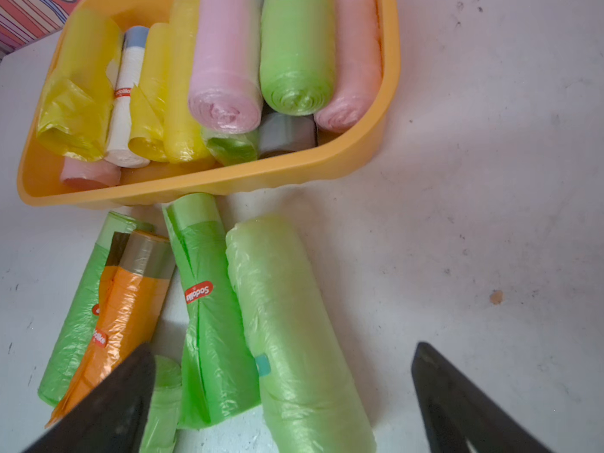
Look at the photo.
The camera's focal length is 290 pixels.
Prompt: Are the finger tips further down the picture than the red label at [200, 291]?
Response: yes

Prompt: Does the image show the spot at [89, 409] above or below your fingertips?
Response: below

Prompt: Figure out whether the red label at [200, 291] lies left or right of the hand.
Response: left

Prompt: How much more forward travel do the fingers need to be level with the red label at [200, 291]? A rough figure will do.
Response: 9 centimeters

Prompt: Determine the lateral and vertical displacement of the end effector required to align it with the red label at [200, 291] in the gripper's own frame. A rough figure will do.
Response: 6 centimeters to the left / 6 centimeters down

